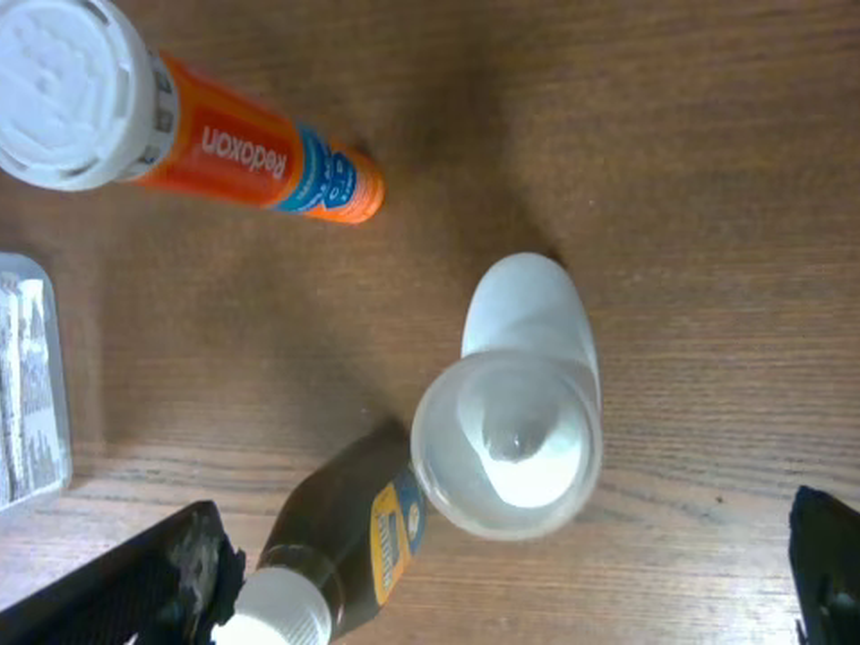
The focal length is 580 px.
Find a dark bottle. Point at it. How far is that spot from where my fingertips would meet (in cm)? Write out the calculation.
Where the fingertips would meet: pixel (482, 534), depth: about 9.5 cm
Dark bottle: pixel (343, 543), depth: about 16.9 cm
Forward = object depth - fingertip depth = 16.9 - 9.5 = 7.4 cm
Right of the fingertips: about -4.1 cm
Down from the fingertips: about 3.0 cm
Total distance = sqrt(forward^2 + right^2 + down^2) = sqrt(7.4^2 + (-4.1)^2 + 3.0^2) = 9.0 cm
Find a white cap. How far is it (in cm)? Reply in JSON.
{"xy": [56, 72], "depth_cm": 9.8}
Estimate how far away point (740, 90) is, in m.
0.208
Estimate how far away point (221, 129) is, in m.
0.125
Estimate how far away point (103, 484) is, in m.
0.266
